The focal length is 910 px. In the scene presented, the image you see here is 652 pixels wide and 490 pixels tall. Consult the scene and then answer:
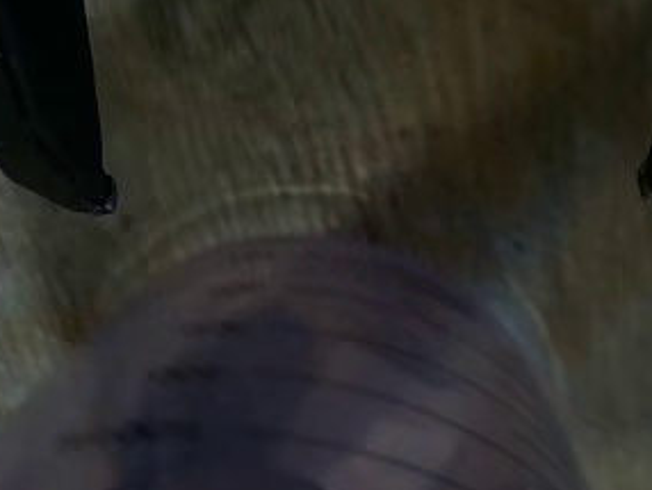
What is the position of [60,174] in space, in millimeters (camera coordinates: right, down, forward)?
(-28, -7, 95)

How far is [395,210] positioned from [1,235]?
0.245ft

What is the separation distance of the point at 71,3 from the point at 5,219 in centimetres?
8.3

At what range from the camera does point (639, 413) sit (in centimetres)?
17.5

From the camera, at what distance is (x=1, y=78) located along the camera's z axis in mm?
80

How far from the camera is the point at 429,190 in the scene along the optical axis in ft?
0.54

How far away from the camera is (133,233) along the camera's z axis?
0.17m

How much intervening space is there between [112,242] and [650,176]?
0.10 metres

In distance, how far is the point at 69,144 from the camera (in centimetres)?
9.5

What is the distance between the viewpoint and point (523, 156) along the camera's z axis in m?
0.16

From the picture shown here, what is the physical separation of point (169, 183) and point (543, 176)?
0.07 meters

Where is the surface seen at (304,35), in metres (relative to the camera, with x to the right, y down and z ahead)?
(-0.004, -0.035, 0.156)

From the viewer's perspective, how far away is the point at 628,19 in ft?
0.49

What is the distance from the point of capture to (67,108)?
0.310ft

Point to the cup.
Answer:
[340,486]
